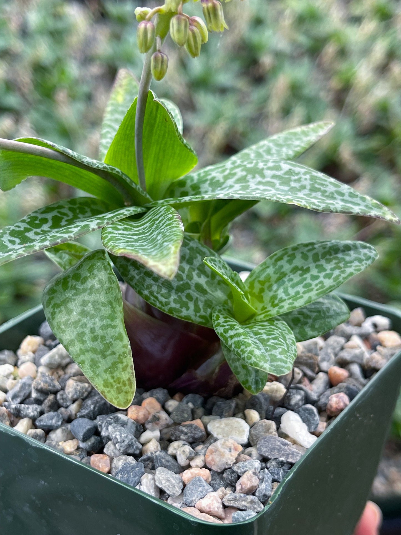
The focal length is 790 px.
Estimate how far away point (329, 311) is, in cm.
22.5
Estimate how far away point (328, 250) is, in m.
0.220
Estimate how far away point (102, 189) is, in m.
0.218
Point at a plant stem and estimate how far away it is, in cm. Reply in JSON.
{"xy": [141, 115], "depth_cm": 20.5}
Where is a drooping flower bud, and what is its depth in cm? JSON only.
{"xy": [193, 42], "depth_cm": 18.9}
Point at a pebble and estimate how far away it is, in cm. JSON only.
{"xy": [278, 449], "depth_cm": 20.9}
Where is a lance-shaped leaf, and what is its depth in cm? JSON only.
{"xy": [93, 325], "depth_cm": 19.1}
